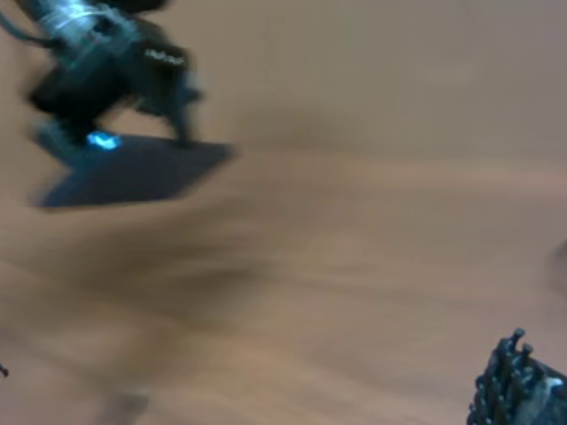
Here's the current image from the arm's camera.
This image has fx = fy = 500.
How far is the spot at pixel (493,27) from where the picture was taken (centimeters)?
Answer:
Around 55.1 centimeters.
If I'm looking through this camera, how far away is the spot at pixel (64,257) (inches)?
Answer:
Around 21.7 inches.
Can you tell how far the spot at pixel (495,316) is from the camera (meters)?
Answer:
Around 0.377 meters.
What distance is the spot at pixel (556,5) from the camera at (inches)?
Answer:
Around 20.3 inches.
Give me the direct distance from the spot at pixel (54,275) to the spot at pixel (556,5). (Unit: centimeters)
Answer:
Around 58.6 centimeters.
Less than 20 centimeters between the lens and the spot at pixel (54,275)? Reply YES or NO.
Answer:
NO.
